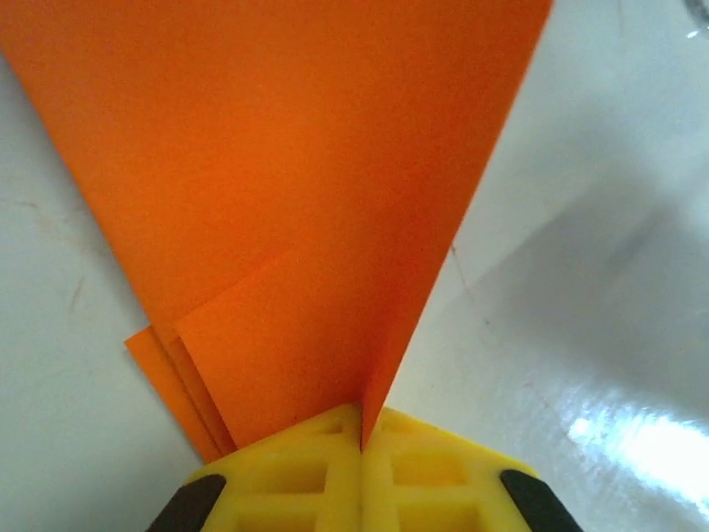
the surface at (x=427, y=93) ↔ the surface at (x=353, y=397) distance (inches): 3.0
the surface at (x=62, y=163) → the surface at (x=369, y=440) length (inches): 2.7
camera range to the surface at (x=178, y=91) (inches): 3.1
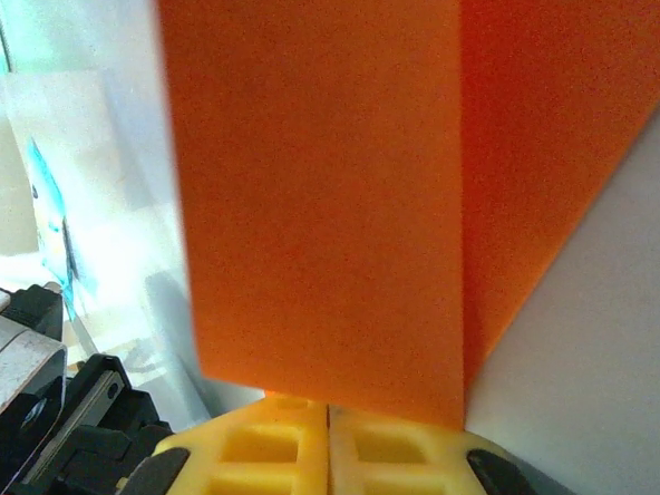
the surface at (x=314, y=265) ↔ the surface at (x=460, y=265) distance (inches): 0.9
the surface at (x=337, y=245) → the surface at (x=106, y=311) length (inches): 13.3
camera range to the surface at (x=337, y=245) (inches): 2.6
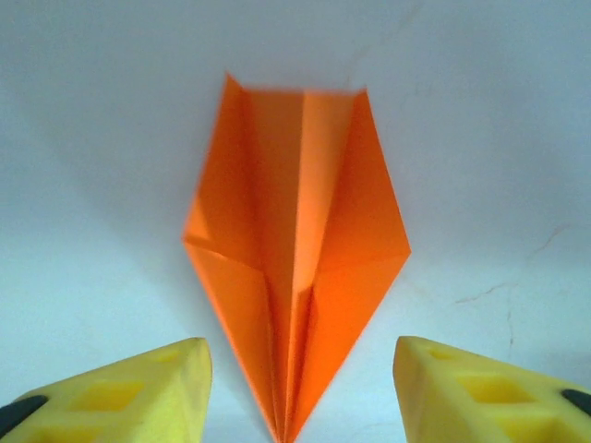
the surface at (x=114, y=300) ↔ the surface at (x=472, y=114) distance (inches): 9.5
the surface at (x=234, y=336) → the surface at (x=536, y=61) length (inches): 10.0
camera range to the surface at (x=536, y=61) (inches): 9.3
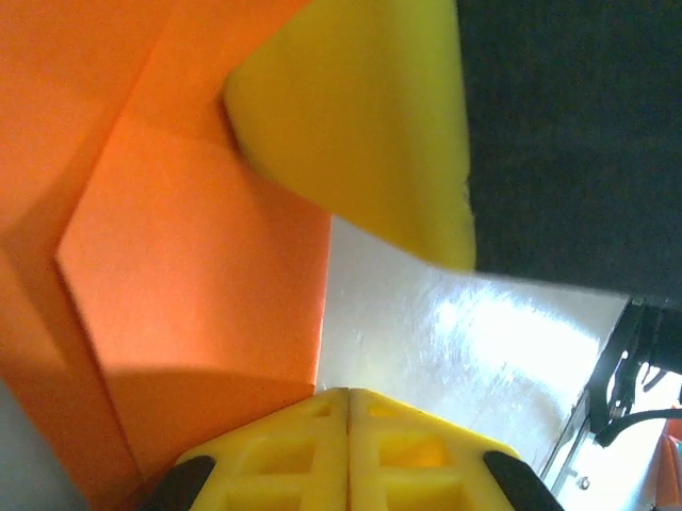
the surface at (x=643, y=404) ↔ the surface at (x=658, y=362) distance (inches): 1.7
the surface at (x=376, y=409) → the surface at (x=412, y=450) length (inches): 0.5
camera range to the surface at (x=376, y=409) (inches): 3.2
